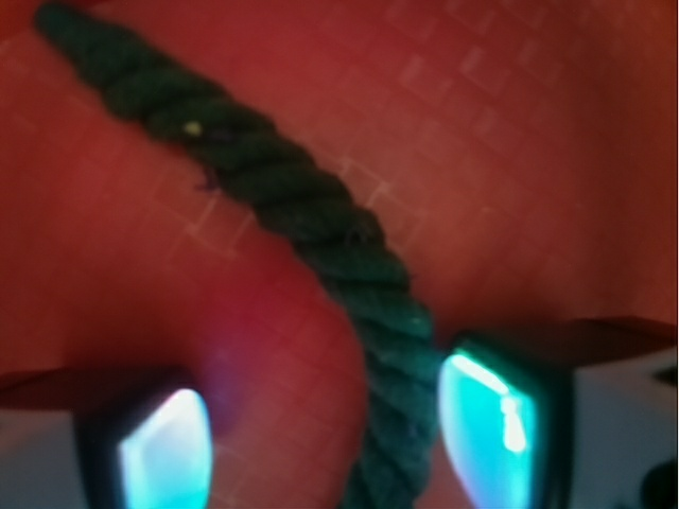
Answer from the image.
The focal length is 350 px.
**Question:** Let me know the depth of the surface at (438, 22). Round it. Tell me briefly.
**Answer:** Maybe 8 cm.

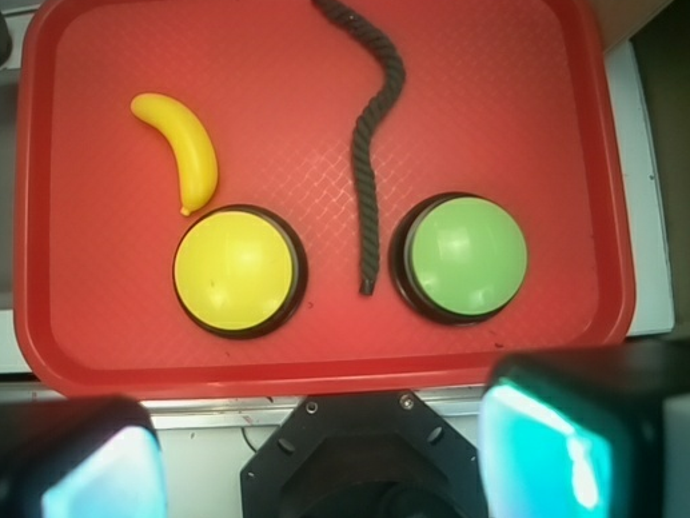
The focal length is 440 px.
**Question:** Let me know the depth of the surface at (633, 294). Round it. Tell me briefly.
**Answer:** Maybe 29 cm.

